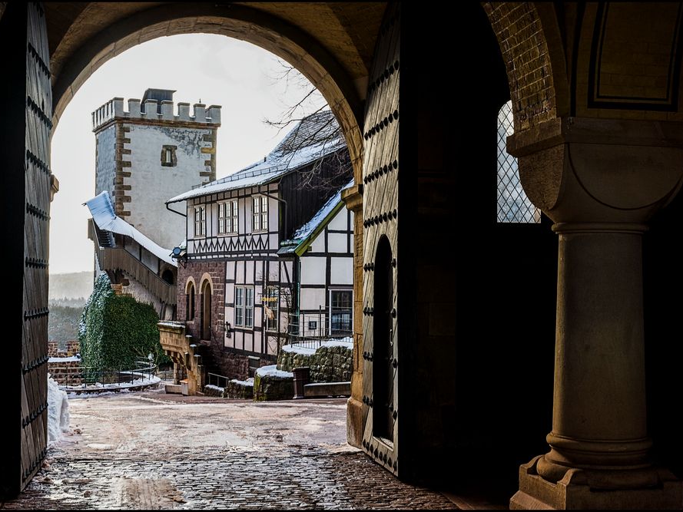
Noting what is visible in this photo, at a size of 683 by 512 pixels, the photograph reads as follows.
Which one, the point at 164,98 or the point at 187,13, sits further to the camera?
the point at 164,98

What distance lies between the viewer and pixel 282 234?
926 inches

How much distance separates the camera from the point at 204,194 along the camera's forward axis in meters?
27.2

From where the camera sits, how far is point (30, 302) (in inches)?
247

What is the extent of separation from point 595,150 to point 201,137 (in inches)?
1470

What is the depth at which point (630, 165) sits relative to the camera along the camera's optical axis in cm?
484

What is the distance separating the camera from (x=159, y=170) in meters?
39.7

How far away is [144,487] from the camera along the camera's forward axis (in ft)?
20.1

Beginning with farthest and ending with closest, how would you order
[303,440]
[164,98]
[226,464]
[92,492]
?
[164,98]
[303,440]
[226,464]
[92,492]

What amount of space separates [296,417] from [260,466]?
3.85 m

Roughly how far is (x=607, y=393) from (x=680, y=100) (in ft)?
5.71

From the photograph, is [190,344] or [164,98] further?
[164,98]

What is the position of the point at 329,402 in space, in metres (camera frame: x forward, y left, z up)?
(13.53, 0.18, -2.31)

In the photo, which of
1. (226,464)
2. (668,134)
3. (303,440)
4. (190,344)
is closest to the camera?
(668,134)

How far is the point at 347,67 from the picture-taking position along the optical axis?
8.03 metres

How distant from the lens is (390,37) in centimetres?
697

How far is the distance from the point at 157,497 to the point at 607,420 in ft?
9.78

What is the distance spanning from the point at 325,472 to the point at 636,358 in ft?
9.25

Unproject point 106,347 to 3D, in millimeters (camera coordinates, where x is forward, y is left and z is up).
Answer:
(33030, 9009, -3503)

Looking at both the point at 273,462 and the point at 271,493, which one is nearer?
the point at 271,493

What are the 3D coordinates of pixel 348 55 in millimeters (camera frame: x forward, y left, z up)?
(7875, -63, 1835)

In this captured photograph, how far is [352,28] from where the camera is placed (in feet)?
24.5

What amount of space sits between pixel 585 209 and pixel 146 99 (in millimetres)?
37652
